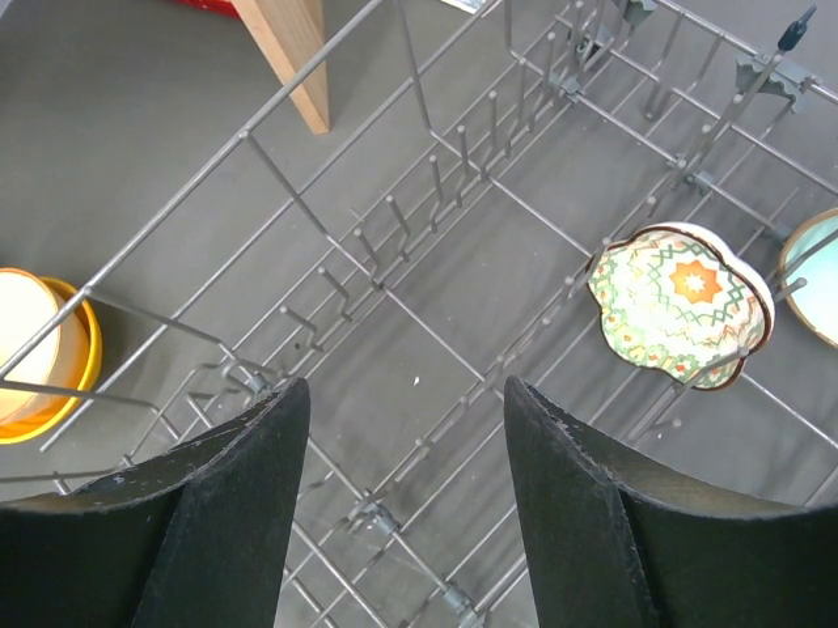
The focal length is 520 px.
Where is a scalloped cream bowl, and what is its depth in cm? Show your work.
Pixel: (682, 304)
Opposite edges: (648, 228), (709, 364)
Span in the image = sqrt((709 - 648)^2 + (364 - 228)^2) = 149 px
Actual span: about 8.5 cm
Distance = focal length * actual span / span in the image = 520 * 8.5 / 149 = 29.7 cm
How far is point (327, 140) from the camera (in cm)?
44.4
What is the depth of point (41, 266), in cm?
46.0
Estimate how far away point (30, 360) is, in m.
0.36
